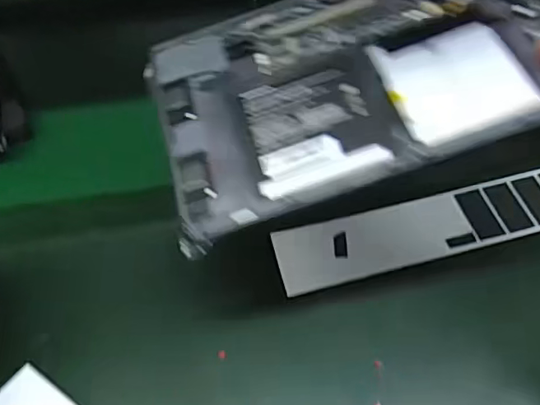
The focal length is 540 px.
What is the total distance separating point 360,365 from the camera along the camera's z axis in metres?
0.377

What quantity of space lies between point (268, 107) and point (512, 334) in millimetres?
237

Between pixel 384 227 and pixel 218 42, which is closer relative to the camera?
pixel 218 42

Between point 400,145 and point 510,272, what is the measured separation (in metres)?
0.182

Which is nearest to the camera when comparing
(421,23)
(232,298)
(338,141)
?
(338,141)

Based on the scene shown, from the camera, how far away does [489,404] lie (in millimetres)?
357

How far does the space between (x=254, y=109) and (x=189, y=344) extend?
173 mm

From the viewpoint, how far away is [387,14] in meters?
0.361

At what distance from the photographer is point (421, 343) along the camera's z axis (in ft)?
1.247

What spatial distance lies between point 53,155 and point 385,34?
0.406 m

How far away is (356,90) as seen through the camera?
0.332m

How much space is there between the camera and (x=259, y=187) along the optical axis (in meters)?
0.312

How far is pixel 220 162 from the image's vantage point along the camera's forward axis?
1.079ft

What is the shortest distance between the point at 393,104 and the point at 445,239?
159 mm

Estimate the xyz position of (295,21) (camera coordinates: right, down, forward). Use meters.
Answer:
(0.018, -0.126, 0.377)

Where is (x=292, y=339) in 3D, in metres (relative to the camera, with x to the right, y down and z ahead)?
(0.016, 0.099, 0.394)

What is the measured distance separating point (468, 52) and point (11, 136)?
402 mm

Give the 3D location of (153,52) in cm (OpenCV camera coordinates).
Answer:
(-8.2, -10.7, 39.0)

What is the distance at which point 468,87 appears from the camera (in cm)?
31.2

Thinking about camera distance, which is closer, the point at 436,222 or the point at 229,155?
the point at 229,155

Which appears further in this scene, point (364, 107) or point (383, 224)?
point (383, 224)

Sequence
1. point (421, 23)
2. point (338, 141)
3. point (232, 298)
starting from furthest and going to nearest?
1. point (232, 298)
2. point (421, 23)
3. point (338, 141)

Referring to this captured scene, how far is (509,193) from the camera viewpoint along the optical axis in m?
0.458
